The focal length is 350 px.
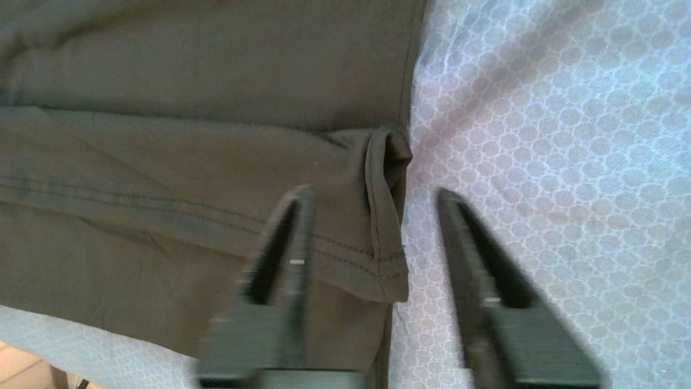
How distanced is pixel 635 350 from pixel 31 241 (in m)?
0.363

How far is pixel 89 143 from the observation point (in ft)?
0.657

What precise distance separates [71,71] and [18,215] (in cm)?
12.1

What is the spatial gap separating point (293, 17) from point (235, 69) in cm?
3.9

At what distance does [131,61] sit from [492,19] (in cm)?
18.7

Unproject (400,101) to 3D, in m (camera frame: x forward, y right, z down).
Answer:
(0.147, 0.022, -0.040)

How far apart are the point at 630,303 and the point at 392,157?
0.376ft

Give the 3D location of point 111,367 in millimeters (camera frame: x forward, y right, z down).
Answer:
(299, -205, 149)

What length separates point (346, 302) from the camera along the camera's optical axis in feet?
0.542

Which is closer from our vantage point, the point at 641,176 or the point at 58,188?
the point at 641,176

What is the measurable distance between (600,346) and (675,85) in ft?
0.358

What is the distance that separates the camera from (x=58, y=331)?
0.312m

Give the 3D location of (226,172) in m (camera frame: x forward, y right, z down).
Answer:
(0.175, -0.061, -0.012)

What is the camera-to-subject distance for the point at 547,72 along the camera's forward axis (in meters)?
0.141

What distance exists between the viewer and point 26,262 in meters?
0.252

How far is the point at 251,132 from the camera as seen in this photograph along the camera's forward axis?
16.2 cm

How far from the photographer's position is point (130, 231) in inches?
8.31

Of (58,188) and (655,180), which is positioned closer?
(655,180)

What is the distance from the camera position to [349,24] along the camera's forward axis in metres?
0.149

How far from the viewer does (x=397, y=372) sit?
7.86 inches

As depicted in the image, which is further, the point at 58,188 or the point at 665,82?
the point at 58,188
